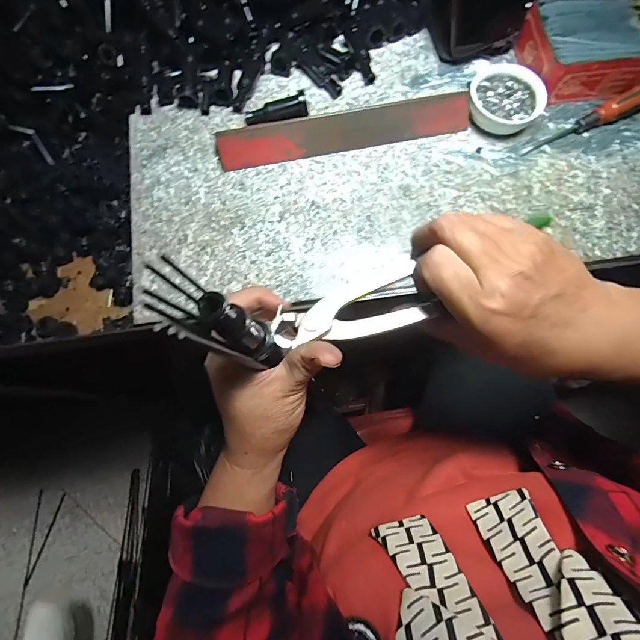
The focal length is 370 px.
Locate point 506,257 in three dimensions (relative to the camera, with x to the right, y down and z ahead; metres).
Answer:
(0.099, -0.033, 0.195)

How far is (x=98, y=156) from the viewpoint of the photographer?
1.316 ft

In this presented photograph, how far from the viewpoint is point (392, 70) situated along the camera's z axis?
417mm

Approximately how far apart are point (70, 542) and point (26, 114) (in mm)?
1127

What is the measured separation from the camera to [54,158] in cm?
40.3

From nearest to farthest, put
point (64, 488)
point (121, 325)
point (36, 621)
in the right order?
point (121, 325)
point (36, 621)
point (64, 488)

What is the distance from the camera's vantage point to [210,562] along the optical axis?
24.8 cm

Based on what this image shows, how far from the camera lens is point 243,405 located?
0.230 meters

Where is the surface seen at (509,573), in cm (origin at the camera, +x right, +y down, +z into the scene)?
(10.8, 14.5, 21.0)

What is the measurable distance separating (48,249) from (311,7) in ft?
1.230

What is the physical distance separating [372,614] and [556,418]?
0.319 m

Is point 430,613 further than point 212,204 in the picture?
No

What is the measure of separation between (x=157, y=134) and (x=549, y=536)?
483mm

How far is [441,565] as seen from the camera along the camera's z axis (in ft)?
0.717

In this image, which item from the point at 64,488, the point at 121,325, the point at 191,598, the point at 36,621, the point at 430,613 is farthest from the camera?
the point at 64,488

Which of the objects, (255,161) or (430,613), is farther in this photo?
(255,161)

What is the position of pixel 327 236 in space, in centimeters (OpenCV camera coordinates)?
(0.7, -8.2, 36.2)

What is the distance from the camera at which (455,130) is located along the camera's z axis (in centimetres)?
39.6

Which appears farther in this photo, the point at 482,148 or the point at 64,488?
the point at 64,488

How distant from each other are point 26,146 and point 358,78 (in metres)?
0.363

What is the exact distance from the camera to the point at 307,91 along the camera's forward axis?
0.410 meters

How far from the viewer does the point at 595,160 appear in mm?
384

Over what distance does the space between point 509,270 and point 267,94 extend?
1.141ft
